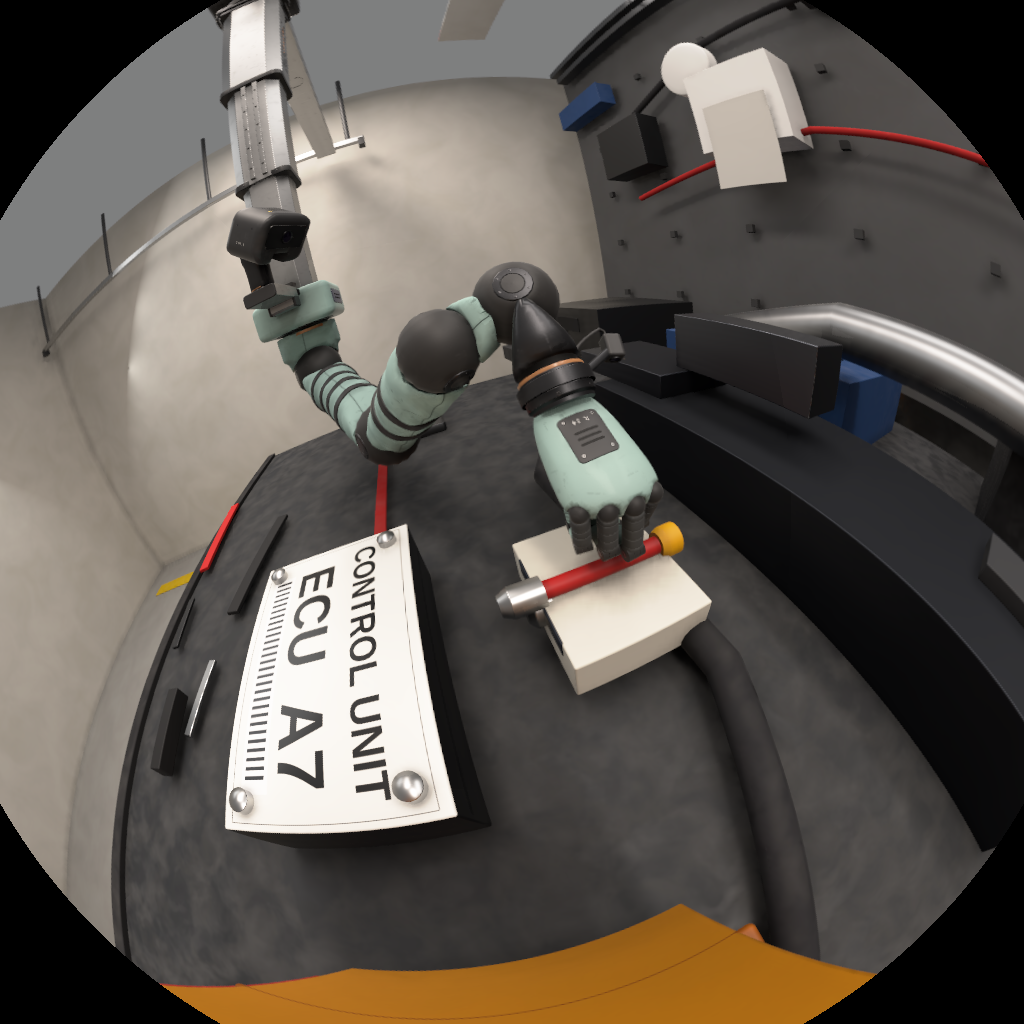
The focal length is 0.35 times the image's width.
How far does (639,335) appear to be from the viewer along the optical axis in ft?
3.923

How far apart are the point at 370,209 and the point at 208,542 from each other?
3004 mm

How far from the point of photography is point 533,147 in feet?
5.195

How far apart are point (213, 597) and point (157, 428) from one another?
269.8cm

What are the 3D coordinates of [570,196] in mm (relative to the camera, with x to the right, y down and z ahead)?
(432, -2332, 1869)

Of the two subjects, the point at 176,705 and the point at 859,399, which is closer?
the point at 176,705

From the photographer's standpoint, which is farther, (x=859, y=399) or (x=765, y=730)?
(x=859, y=399)

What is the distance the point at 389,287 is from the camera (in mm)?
1947

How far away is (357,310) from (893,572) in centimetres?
264.9

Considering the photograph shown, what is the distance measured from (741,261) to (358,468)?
5.378 ft

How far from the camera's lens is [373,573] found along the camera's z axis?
0.347 metres

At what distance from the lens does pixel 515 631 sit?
367mm

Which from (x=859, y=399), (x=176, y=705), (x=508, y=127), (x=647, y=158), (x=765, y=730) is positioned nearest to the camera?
(x=765, y=730)

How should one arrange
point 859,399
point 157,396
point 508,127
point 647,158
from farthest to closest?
point 157,396 → point 508,127 → point 647,158 → point 859,399

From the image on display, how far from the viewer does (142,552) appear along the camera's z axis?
203.0 cm

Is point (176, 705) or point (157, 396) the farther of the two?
point (157, 396)

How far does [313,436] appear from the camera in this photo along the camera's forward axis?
2311mm

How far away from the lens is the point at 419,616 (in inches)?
11.75

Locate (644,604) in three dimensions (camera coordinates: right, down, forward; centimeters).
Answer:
(11.0, 7.7, 27.4)

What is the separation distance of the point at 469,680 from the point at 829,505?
399mm

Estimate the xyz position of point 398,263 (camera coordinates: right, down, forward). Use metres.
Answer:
(-0.754, -1.650, 1.874)

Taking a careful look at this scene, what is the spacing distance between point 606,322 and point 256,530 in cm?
127.5

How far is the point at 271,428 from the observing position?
216.2cm
